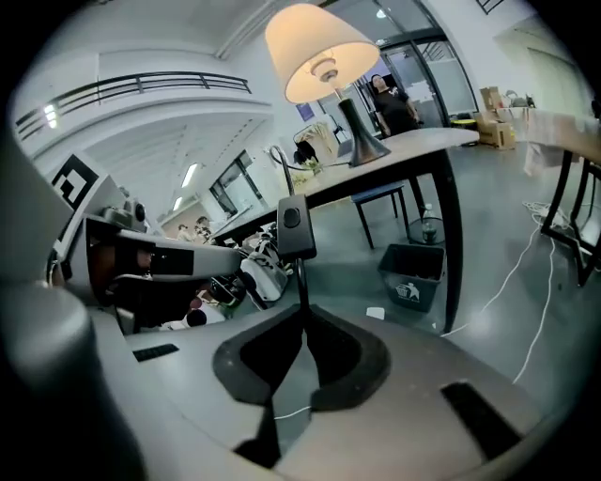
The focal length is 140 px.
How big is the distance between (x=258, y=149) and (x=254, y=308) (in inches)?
155.27

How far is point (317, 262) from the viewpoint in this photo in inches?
50.54

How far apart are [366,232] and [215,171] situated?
593.2cm

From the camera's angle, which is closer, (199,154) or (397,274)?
(397,274)

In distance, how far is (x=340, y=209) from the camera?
2015 millimetres

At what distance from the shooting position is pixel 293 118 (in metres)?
2.812

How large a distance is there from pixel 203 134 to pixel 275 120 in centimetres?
175.0

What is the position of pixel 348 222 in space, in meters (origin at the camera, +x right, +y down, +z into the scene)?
(0.510, -0.161, 1.598)

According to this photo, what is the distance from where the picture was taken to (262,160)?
3.516 m

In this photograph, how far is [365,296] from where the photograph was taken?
779 mm

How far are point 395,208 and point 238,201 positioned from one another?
536.3 centimetres

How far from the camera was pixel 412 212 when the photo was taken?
1.166 meters

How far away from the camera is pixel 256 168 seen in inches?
145.37

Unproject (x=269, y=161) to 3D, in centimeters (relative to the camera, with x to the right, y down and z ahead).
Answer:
(-91.9, -199.2, 346.8)

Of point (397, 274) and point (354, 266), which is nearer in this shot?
point (397, 274)

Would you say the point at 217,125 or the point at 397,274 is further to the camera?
the point at 217,125

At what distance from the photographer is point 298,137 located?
285.4 centimetres
